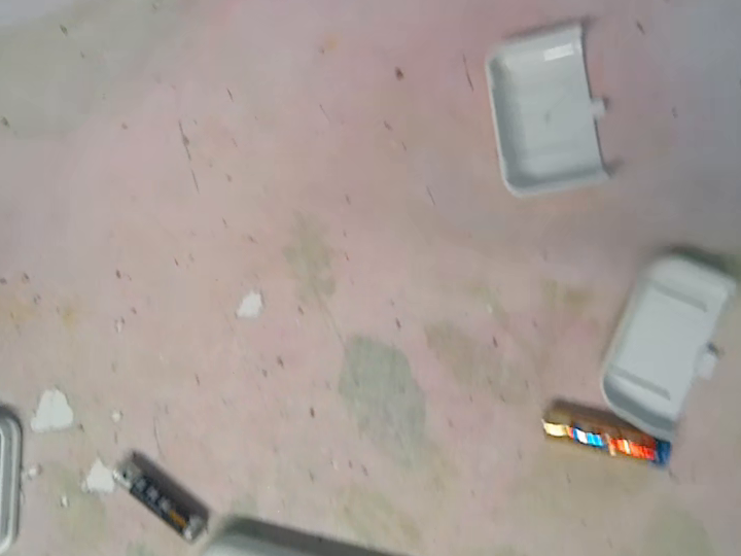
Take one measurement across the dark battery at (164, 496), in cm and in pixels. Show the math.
Actual span ≈ 4.5 cm
Edges: (122, 460), (205, 531)
Span in the image = √((205 − 122)² + (531 − 460)²) = 109 px
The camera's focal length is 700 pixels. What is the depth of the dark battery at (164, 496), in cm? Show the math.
Distance from the camera = focal length × actual span / span in the image = 700 × 4.5 / 109 = 28.9 cm
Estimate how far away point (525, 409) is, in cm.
25.9
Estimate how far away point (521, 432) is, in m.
0.26
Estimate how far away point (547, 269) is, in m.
0.26
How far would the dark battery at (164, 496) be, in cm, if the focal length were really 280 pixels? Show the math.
Distance from the camera = focal length × actual span / span in the image = 280 × 4.5 / 109 = 11.6 cm
